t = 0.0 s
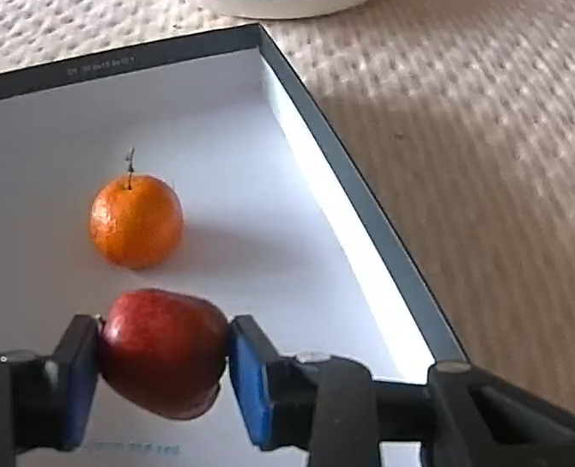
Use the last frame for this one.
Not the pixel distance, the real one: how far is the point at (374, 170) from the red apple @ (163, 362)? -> About 8.2 inches, straight-line.
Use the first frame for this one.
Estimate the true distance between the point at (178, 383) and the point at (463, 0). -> I get 16.5 inches.
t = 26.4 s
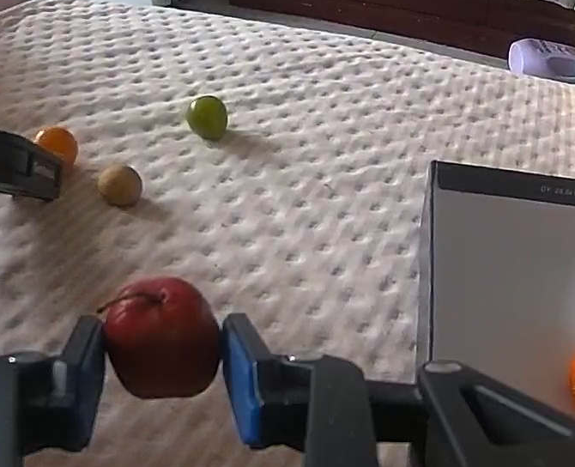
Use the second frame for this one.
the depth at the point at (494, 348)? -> About 10.8 inches from the camera.
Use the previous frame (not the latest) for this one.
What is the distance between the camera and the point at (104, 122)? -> 13.0 inches or so.
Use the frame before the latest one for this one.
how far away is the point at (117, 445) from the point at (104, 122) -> I'd say 7.4 inches.
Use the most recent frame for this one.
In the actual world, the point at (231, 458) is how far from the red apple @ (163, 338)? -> 4.7 inches
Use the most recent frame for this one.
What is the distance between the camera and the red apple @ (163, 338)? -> Depth: 5.1 inches.
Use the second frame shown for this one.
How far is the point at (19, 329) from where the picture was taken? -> Around 10.7 inches.
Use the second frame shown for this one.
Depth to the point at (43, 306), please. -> The point at (43, 306) sits about 11.2 inches away.
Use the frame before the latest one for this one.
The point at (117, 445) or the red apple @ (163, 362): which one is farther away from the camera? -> I think the point at (117, 445).
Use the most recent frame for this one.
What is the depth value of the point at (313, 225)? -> Somewhere near 13.7 inches.
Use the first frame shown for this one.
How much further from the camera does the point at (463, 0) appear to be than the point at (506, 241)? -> Around 7.0 inches deeper.
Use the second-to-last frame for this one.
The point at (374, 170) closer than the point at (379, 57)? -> Yes
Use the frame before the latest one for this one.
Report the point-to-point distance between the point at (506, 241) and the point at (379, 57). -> 6.6 inches or so.
